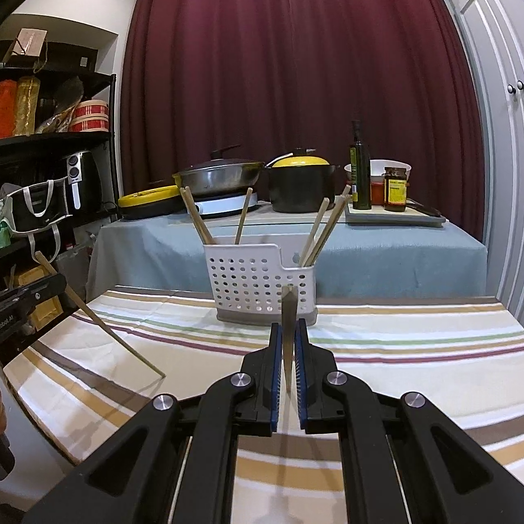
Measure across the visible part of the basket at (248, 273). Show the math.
Real span ≈ 16.1 cm
Edges: (259, 235), (261, 324)
Apparent span = √((261 - 259)² + (324 - 235)²) = 89 px
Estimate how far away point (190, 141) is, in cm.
107.1
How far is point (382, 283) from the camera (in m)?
0.590
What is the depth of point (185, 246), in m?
0.698
